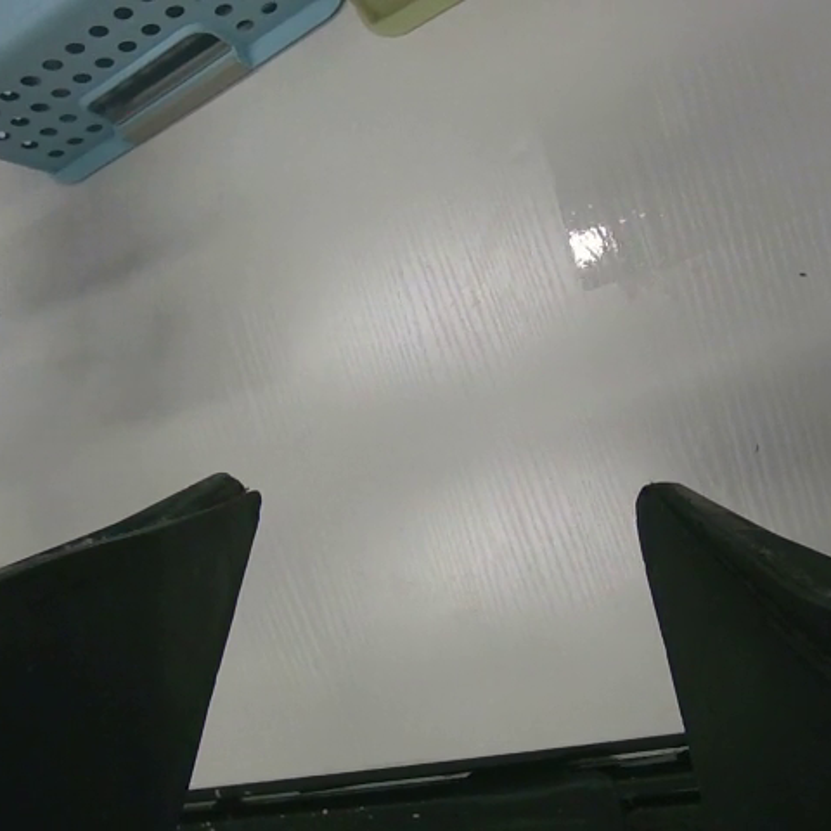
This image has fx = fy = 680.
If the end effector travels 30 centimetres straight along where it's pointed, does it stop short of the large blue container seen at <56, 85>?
No.
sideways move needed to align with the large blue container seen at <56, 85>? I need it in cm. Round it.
19 centimetres to the left.
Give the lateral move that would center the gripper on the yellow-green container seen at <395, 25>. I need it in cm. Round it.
3 centimetres to the left.
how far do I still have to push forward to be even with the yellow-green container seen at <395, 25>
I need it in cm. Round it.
26 centimetres.
